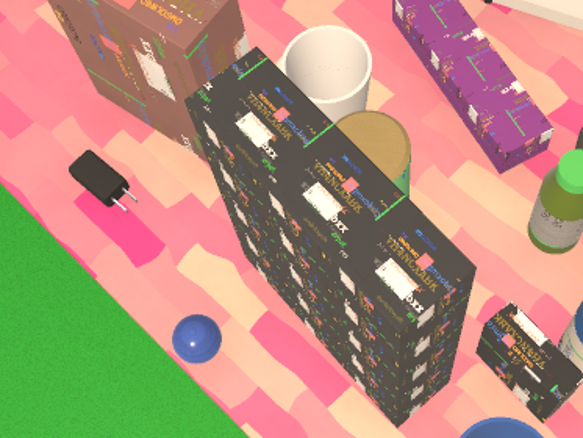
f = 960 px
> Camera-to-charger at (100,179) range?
83.6 centimeters
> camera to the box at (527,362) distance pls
67.8 centimeters
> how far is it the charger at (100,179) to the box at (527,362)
39.3 centimeters
